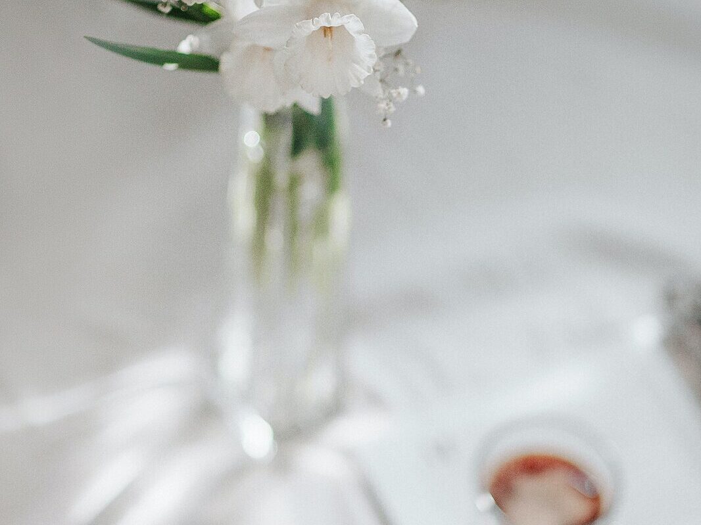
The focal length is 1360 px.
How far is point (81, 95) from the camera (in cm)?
84.9
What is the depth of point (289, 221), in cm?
66.2
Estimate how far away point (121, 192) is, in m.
0.864
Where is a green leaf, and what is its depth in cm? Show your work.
Location: (161, 56)
Endpoints: (85, 37), (217, 67)
Size in the image = √((217 - 85)² + (67 - 37)²) = 135 px
Real size ≈ 5.6 cm
Depth = focal length × real size / size in the image = 1360 × 5.6 / 135 = 56.4 cm
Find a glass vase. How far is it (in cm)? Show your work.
Location: (287, 278)
Endpoints: (267, 455), (296, 105)
Size in the image = √((296 - 267)² + (455 - 105)²) = 351 px
Real size ≈ 17.9 cm
Depth = focal length × real size / size in the image = 1360 × 17.9 / 351 = 69.4 cm
